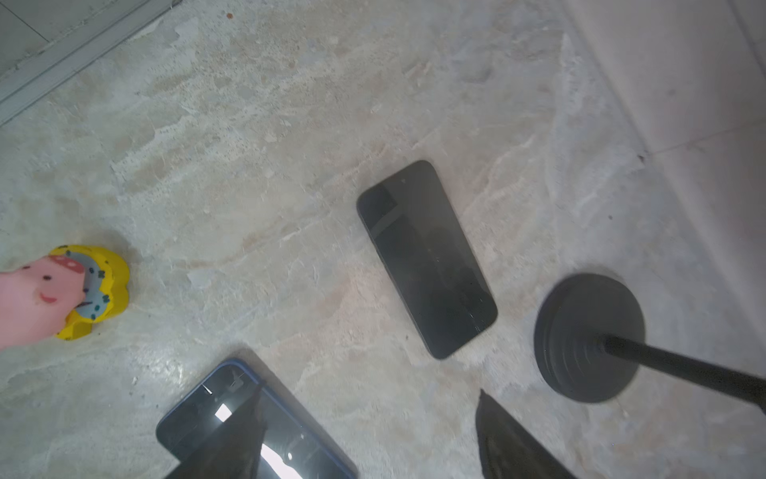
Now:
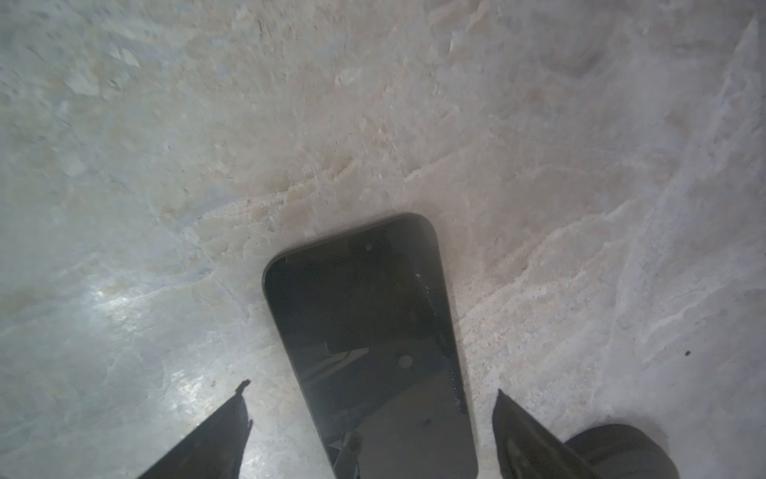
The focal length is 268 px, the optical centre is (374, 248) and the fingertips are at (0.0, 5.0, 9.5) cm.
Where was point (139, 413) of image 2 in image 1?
[304, 297]
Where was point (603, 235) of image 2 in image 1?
[526, 155]
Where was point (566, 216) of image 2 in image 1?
[501, 149]
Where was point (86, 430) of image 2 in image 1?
[280, 309]
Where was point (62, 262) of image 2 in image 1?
[266, 219]
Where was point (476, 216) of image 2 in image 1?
[452, 160]
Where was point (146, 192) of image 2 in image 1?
[298, 179]
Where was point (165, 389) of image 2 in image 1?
[315, 280]
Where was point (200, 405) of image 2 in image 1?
[333, 288]
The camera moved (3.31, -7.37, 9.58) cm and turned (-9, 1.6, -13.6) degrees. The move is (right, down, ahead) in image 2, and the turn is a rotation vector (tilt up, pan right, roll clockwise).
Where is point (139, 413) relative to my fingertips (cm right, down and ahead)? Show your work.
Same point in image 1: (304, 297)
Lens distortion: small
Corrected for the turn = (304, 297) rotated by (9, -1.6, 13.6) degrees = (292, 236)
Shift in y = 236 - 413 = -177 px
Pixels from centre = 236 - 248 = -12 px
Depth = (focal length * move down - pixels from centre * move ahead) / shift = (268 * (-7.37) - (-12) * 9.58) / (-177) = (-1975.16 - (-114.96)) / (-177) = -1860.2 / (-177) = 10.5 cm
Right of the camera ≈ -9.3 cm
Down from the camera ≈ 6.1 cm
Offset = (right, down, depth) - fingertips = (-9.3, 6.1, 10.5) - (0.0, 5.0, 9.5) = (-9.3, 1.1, 1.0) cm
If I closed now, would that point be between the fingertips? no
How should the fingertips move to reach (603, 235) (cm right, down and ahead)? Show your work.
Same point in image 1: (526, 155)
Lens distortion: small, but non-square pixels can throw off triangulation
Estimated depth ≈ 13.2 cm
Right of the camera = (x - centre x) * depth / focal length = (603 - 374) * 13.2 / 268 = 11.3 cm
Down from the camera = (y - centre y) * depth / focal length = (235 - 248) * 13.2 / 268 = -0.6 cm
Offset = (right, down, depth) - fingertips = (11.3, -0.6, 13.2) - (0.0, 5.0, 9.5) = (11.3, -5.6, 3.7) cm
If I closed now, would that point be between the fingertips? no
